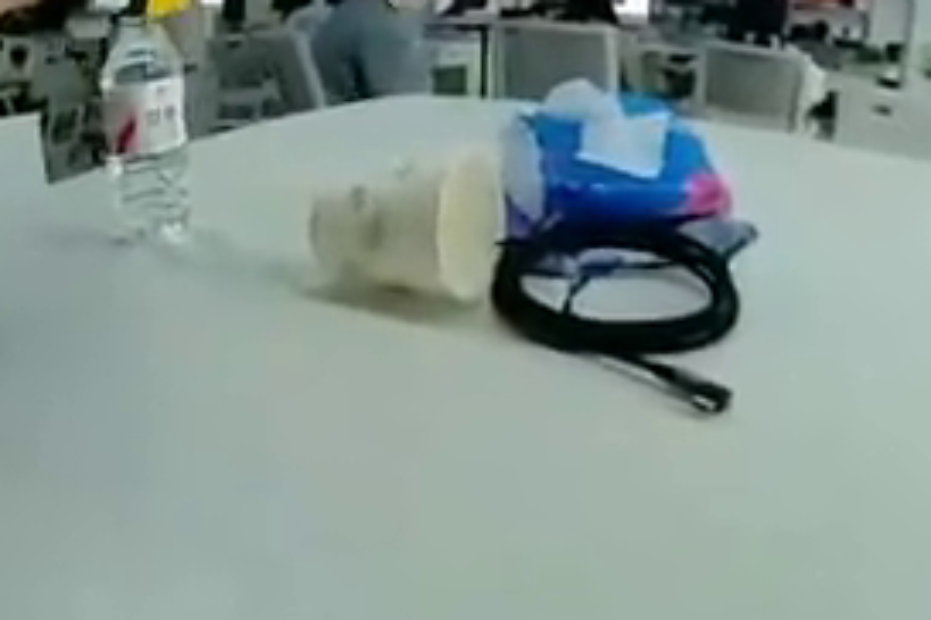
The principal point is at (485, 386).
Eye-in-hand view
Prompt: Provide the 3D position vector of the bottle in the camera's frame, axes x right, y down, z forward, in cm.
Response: (-26.2, -20.7, 39.3)

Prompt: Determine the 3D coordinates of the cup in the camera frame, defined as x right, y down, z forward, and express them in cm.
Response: (-5.4, -7.7, 32.7)

